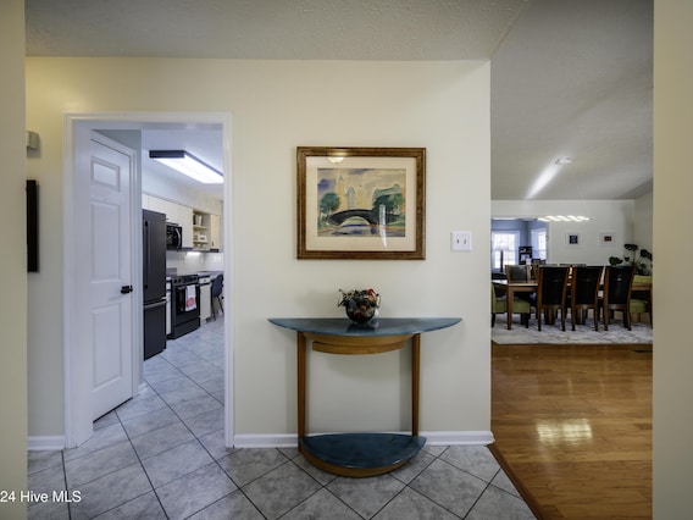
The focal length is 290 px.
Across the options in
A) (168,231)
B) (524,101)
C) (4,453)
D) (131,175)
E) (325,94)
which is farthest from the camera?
(168,231)

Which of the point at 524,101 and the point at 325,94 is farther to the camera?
the point at 524,101

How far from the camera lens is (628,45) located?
2.40m

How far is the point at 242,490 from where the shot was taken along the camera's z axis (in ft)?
5.17

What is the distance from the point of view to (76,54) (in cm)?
194

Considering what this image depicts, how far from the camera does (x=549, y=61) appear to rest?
2675 millimetres

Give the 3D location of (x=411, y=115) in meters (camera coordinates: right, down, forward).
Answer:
(0.43, -0.94, 1.90)

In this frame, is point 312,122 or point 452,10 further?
point 312,122

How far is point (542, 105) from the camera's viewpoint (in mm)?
3478

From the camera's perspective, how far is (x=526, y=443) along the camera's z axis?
1.88m

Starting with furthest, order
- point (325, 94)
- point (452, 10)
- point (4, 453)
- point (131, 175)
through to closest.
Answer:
point (131, 175), point (325, 94), point (452, 10), point (4, 453)

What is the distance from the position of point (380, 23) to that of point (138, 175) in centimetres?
230

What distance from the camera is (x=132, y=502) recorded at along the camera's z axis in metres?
1.53

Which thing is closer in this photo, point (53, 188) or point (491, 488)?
point (491, 488)

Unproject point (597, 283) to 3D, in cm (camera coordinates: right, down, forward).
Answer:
(399, 38, 445)

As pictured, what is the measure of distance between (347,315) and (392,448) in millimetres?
814

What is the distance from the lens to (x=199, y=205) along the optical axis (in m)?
6.09

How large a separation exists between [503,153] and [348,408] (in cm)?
471

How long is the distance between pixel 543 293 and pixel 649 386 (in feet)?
6.54

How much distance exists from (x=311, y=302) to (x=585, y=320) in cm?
546

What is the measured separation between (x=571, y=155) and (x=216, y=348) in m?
6.33

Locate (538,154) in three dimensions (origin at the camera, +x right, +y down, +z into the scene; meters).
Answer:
(3.21, -1.75, 4.73)

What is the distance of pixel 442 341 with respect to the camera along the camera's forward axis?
1908mm
